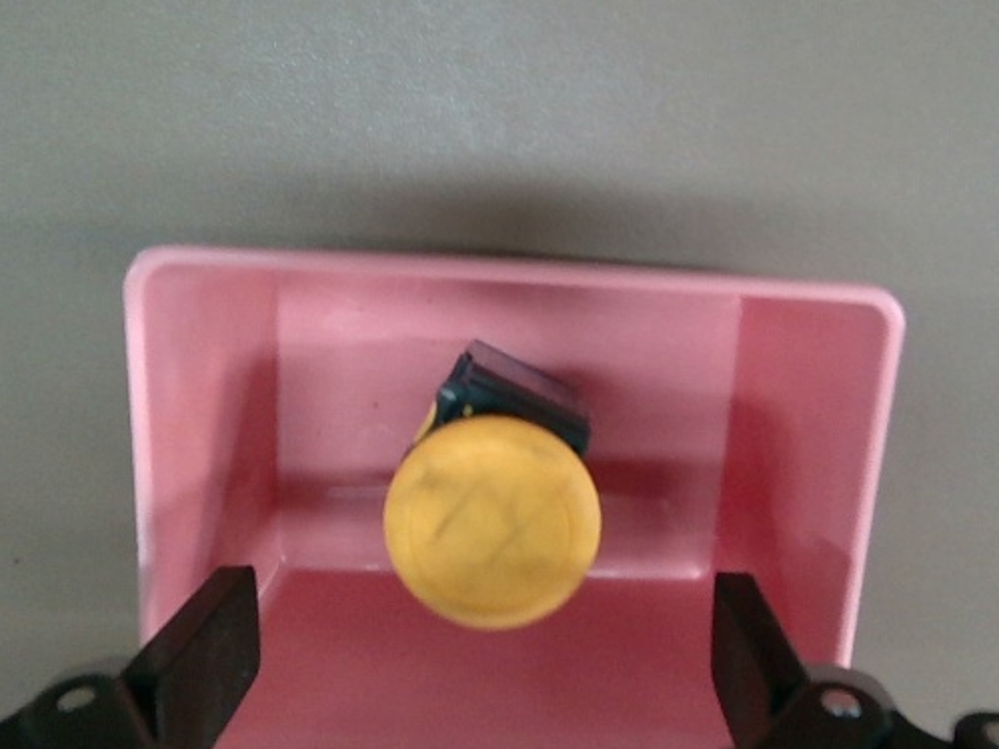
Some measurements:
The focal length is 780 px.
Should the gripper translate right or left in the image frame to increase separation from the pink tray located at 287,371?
right
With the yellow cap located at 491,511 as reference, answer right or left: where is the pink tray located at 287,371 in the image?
left
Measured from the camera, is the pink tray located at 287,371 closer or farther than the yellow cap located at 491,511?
farther
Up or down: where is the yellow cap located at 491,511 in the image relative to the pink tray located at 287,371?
down
